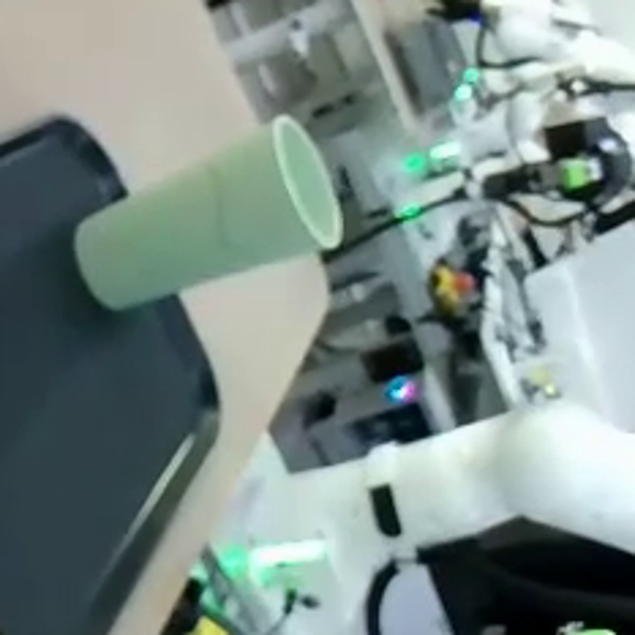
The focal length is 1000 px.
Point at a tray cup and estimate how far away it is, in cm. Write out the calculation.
Location: (216, 222)
Opposite edges: (75, 252), (331, 176)
Size in the image = sqrt((331 - 75)**2 + (252 - 176)**2) = 267 px
Actual size ~ 17.6 cm
Depth = focal length * actual size / size in the image = 1000 * 17.6 / 267 = 65.9 cm
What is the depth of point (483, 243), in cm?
271.5
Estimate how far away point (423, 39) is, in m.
2.291
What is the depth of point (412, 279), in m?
2.318
